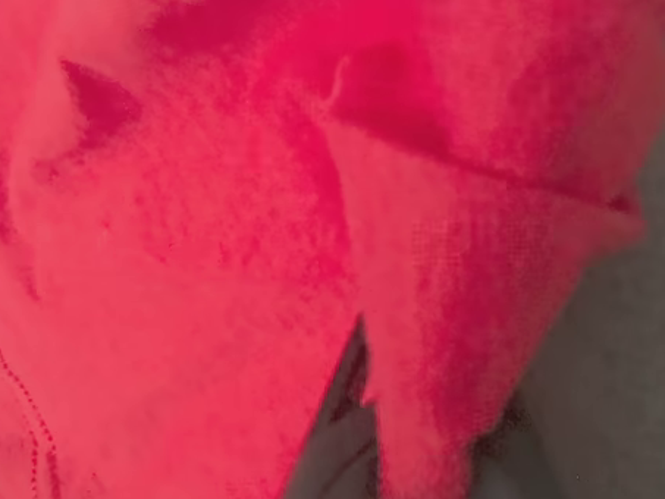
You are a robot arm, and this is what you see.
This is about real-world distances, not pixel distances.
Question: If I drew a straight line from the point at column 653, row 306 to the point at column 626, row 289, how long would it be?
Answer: 0.6cm.

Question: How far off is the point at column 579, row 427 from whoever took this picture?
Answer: 13.5cm.

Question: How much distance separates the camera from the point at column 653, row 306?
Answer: 11.5cm.

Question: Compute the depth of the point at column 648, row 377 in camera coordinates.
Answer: 11.9cm.

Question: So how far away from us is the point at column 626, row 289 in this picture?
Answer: 12.0cm.

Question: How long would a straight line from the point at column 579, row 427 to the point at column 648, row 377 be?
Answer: 2.2cm.

